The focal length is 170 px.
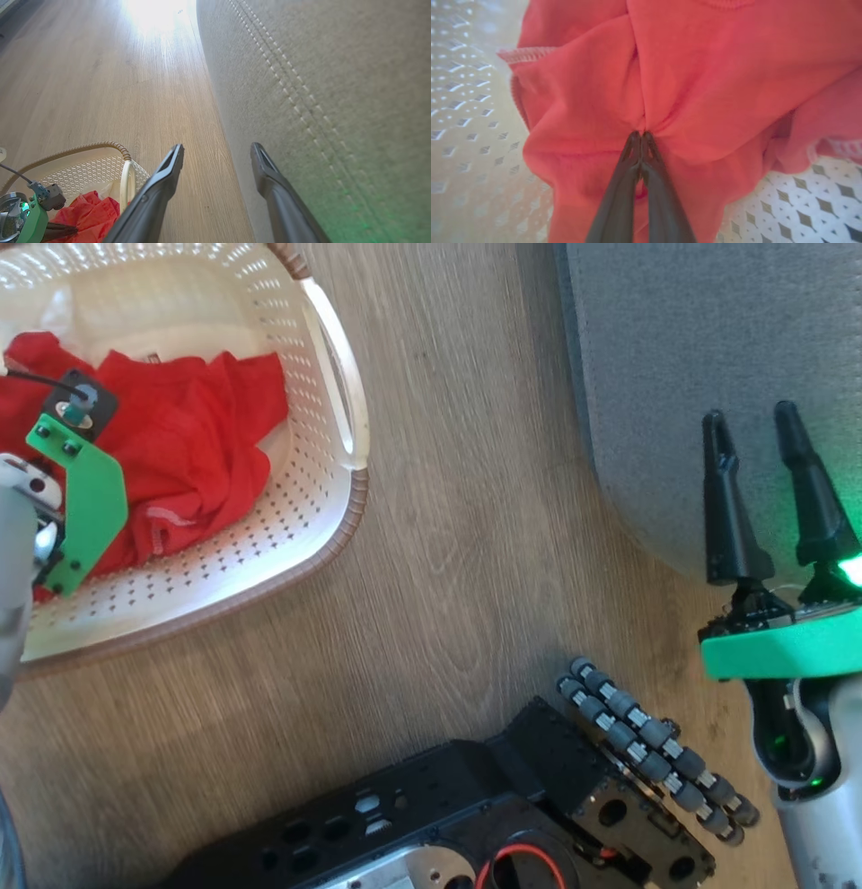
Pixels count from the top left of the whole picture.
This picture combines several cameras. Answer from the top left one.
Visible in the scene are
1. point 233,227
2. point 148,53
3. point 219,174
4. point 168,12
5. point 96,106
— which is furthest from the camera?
point 168,12

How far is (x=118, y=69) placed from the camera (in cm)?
71.7

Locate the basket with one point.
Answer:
(97, 165)

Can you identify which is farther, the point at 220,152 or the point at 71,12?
the point at 71,12

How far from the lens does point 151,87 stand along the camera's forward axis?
621mm

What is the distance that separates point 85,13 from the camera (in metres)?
1.136

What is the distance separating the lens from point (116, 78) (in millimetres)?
684

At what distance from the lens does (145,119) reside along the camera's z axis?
21.44 inches

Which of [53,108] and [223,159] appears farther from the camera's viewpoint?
[53,108]

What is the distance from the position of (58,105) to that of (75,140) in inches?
9.67

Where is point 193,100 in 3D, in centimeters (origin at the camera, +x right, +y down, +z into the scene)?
(-7.2, -6.8, 55.6)

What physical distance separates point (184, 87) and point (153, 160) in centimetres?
27.4

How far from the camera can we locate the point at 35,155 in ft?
1.795

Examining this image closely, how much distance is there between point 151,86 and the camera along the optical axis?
0.626 meters

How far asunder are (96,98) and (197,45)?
45.4 centimetres

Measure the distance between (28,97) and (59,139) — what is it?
405mm

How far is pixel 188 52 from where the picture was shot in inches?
27.44

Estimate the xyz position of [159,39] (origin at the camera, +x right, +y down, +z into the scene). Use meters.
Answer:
(-0.266, -0.385, 0.785)
